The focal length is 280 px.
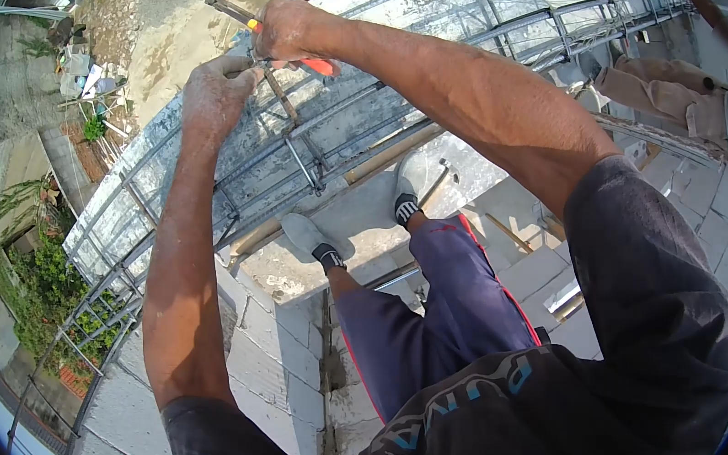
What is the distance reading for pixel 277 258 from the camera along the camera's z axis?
1067 mm

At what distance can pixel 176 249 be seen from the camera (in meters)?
0.198

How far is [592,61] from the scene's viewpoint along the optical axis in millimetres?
748

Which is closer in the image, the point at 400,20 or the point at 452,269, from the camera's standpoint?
the point at 400,20

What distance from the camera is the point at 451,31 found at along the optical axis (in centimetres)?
33.5

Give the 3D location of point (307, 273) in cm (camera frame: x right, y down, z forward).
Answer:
(-22.5, 18.5, 110.2)

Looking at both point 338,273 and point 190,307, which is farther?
point 338,273

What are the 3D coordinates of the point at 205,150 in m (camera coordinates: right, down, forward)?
(-0.149, -0.069, 0.226)

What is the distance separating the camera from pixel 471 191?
1.029 metres

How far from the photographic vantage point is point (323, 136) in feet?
1.288

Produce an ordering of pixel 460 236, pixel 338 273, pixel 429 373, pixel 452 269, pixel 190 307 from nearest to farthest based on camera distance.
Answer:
1. pixel 190 307
2. pixel 429 373
3. pixel 452 269
4. pixel 460 236
5. pixel 338 273

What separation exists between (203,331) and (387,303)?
572 millimetres

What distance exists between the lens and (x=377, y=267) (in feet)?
3.928

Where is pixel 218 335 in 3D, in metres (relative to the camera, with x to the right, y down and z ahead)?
(-0.137, 0.105, 0.228)

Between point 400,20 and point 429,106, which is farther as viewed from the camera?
point 400,20

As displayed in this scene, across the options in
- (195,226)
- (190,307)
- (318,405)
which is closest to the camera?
(190,307)

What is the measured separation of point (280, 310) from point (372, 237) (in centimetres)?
54.3

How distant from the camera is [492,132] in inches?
6.84

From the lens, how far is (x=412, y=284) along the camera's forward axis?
4.173ft

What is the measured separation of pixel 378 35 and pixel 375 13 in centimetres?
21.2

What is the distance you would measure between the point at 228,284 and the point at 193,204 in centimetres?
86.4

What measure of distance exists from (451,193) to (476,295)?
0.599 meters

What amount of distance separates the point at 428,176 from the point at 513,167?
800 mm
